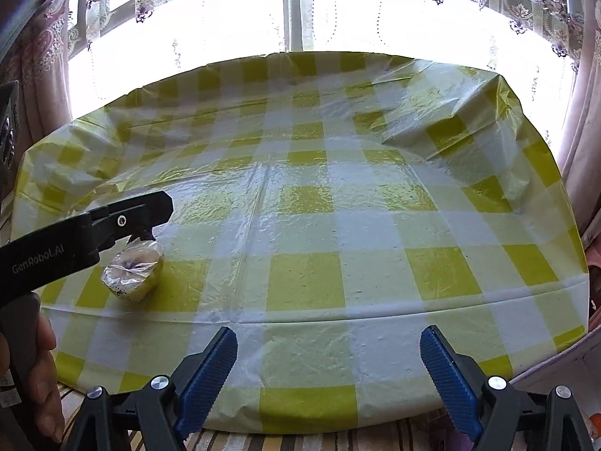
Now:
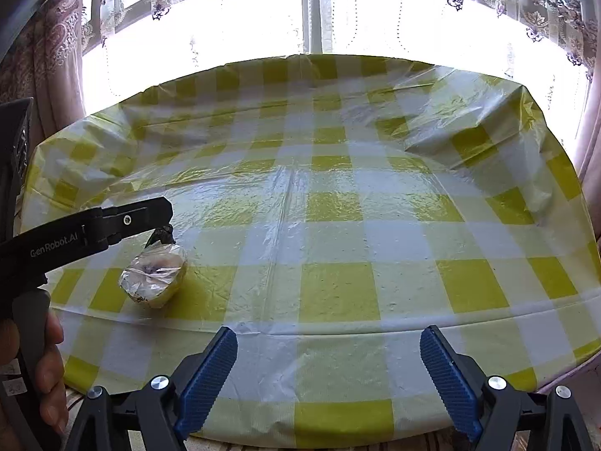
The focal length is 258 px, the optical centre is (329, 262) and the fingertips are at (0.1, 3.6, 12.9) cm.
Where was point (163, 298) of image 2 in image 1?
[141, 291]
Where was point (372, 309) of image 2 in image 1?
[338, 297]
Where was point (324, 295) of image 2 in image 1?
[291, 284]
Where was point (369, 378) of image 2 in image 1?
[333, 364]
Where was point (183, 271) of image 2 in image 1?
[159, 266]
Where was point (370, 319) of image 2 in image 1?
[335, 307]
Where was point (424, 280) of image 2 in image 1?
[392, 268]
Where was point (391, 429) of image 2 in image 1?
[355, 415]
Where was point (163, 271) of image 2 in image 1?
[141, 266]
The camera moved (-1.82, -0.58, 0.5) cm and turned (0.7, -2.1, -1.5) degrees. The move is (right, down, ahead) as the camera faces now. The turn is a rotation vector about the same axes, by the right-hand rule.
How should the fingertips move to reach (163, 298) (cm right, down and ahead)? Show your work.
Match in image 1: (141, 291)
Lens distortion: too large to triangulate
Depth by eye ≈ 16.1 cm
Right of the camera ≈ -12.3 cm
Down from the camera ≈ 2.7 cm
From the fingertips = (right, down, depth) - fingertips = (-12.3, 2.7, 16.1) - (0.1, 3.6, 12.9) = (-12.4, -0.9, 3.2) cm
Between the fingers? no
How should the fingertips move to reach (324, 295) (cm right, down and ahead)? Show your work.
Match in image 1: (291, 284)
Lens distortion: small
Corrected for the turn = (291, 284) rotated by (-0.7, 2.1, 1.5) degrees = (300, 286)
Parallax in x = 300 - 324 = -24 px
Pixels from centre = 300 - 329 = -29 px
Depth = (focal length × move right - pixels from centre × move ahead) / parallax = (258 × (-1.82) - (-29) × 0.5) / (-24) = (-469.56 - (-14.5)) / (-24) = -455.06 / (-24) = 19.0 cm
Right of the camera = (x - centre x) × depth / focal length = (324 - 329) × 19.0 / 258 = -0.4 cm
Down from the camera = (y - centre y) × depth / focal length = (295 - 262) × 19.0 / 258 = 2.4 cm
From the fingertips = (right, down, depth) - fingertips = (-0.4, 2.4, 19.0) - (0.1, 3.6, 12.9) = (-0.5, -1.2, 6.1) cm
Between the fingers? no
